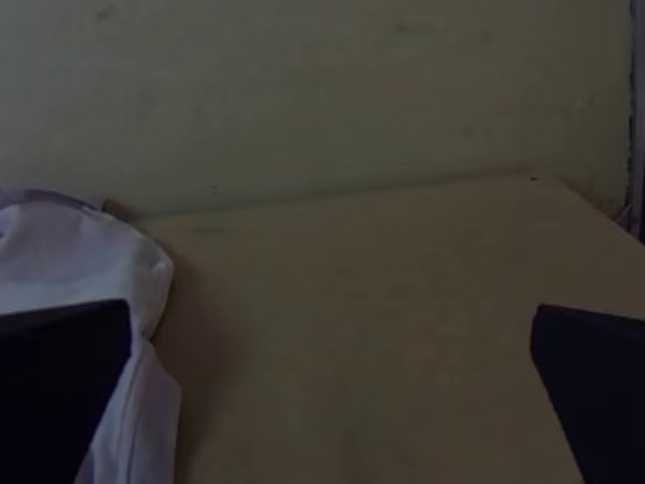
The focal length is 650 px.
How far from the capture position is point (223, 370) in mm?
343

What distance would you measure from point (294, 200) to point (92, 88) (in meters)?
0.205

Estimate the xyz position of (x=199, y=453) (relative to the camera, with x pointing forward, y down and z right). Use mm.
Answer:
(285, 99, -57)

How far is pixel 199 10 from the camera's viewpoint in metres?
0.512

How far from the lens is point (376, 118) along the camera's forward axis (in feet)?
1.838

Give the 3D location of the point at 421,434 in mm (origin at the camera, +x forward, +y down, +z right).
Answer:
(284, 89, 45)

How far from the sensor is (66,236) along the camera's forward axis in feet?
1.562

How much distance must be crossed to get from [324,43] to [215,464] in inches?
14.76

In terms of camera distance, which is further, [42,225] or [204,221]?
[204,221]

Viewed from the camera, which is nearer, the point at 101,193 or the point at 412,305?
the point at 412,305

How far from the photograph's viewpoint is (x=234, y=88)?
1.773 ft

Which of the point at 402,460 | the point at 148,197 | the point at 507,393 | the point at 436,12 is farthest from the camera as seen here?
the point at 148,197

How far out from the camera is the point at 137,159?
558 mm

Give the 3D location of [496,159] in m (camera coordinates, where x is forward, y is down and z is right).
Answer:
(0.584, -0.075, 0.163)

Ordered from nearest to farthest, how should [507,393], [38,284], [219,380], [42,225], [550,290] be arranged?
[507,393] < [219,380] < [550,290] < [38,284] < [42,225]

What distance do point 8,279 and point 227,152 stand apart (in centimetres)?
22.4

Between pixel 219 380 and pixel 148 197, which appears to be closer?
pixel 219 380

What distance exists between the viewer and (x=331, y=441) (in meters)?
0.286

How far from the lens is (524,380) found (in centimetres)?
31.0

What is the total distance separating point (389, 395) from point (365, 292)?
10.5 centimetres

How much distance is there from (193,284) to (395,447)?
0.681 feet

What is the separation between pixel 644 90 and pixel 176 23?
0.448m

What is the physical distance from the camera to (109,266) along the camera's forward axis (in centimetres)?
44.4
